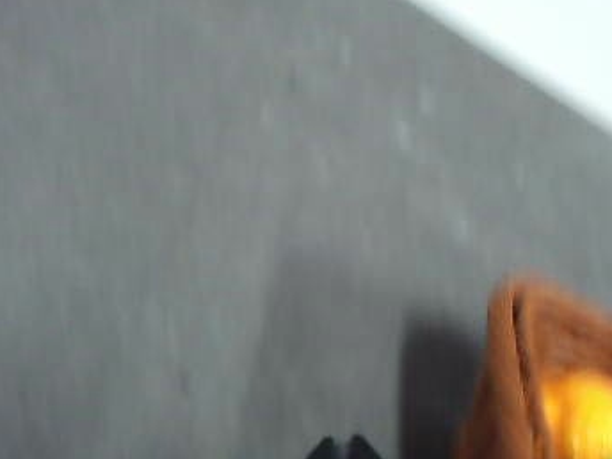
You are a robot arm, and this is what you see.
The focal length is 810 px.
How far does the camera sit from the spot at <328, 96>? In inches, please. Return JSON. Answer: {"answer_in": 18.9}
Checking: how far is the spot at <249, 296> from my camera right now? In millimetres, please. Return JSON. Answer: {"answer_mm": 316}
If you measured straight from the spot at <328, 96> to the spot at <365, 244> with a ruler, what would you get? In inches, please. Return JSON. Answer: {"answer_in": 5.0}
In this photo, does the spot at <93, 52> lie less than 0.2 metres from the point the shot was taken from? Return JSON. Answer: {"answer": false}
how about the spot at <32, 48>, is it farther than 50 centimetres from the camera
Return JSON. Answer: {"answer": false}
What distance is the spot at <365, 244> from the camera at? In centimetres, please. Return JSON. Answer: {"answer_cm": 38.7}
